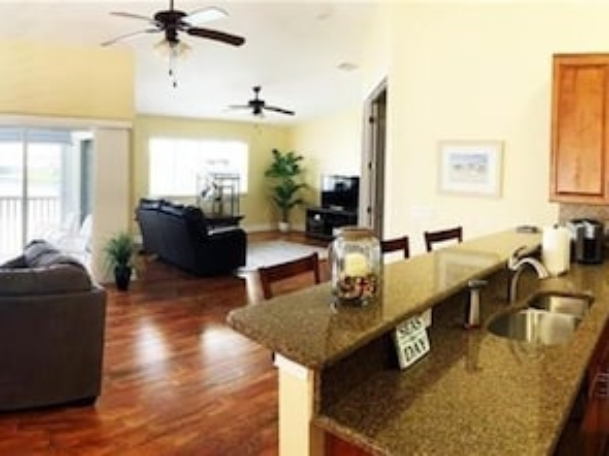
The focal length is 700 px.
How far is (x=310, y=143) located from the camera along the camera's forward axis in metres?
13.2

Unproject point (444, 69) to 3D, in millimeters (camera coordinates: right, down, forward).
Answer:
(999, -1129, 4963)

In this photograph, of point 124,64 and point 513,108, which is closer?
point 513,108

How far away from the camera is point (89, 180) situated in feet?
25.1

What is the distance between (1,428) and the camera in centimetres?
358

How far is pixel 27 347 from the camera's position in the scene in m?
3.71

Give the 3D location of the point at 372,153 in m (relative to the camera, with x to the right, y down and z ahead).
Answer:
(0.67, -0.73, 6.87)

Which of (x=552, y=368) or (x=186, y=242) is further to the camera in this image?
(x=186, y=242)

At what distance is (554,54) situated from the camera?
4292 mm

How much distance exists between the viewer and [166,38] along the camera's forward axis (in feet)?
16.0

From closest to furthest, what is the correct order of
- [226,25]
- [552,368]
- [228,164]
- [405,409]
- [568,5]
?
[405,409], [552,368], [568,5], [226,25], [228,164]

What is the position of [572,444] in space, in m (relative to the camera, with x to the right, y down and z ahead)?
(0.71, 0.57, 1.83)

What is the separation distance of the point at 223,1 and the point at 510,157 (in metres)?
2.92

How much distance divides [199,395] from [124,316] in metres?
2.23

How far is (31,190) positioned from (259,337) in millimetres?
7052

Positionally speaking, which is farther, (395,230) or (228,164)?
(228,164)

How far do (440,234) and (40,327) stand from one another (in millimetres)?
2337

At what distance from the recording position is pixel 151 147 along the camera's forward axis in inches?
469

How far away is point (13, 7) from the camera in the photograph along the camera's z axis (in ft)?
20.4

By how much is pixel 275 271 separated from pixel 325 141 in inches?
429

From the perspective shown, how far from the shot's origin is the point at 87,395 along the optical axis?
12.8ft

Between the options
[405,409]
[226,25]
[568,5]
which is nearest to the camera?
[405,409]

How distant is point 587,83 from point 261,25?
356 cm
